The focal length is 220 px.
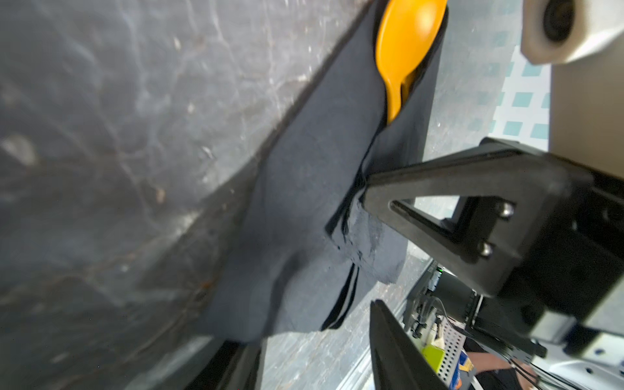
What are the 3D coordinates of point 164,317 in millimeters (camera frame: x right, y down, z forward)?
(-46, 37, 66)

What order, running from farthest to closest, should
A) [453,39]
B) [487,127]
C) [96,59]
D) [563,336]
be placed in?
1. [487,127]
2. [453,39]
3. [563,336]
4. [96,59]

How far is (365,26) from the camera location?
0.094m

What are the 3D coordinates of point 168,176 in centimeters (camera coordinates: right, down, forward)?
(-3.9, -0.3, 5.7)

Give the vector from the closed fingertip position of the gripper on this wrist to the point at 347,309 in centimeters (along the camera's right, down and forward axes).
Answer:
(2.4, 3.0, 6.2)

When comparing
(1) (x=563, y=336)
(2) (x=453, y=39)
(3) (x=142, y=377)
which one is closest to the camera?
(3) (x=142, y=377)

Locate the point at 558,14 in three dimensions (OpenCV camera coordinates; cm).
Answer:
(10.0, -6.7, 9.0)

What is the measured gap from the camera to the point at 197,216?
0.066 m

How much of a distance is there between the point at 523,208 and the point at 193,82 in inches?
5.19

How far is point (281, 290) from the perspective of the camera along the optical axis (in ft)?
0.326

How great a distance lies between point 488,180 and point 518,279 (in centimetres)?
4.7

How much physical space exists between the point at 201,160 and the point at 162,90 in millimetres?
18

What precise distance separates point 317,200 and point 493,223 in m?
0.085

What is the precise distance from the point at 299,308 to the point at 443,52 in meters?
0.202

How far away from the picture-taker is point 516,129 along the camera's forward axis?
1.683ft

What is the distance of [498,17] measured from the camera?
27.6 cm

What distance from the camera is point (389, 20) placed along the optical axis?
95 millimetres

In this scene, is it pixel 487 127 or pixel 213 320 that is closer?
pixel 213 320

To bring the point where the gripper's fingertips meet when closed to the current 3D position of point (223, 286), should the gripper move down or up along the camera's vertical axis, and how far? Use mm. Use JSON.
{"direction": "up", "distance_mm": 18}

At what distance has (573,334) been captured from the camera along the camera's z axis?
3.50 inches

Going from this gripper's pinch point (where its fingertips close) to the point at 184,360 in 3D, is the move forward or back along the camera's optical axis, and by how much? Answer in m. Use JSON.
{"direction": "back", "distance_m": 0.019}

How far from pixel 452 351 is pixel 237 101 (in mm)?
951

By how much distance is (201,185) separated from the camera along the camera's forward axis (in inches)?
2.52

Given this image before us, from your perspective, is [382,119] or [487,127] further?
[487,127]

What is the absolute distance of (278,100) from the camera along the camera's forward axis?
0.075 m

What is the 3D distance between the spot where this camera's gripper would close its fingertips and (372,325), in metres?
0.026

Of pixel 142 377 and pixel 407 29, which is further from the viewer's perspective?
pixel 407 29
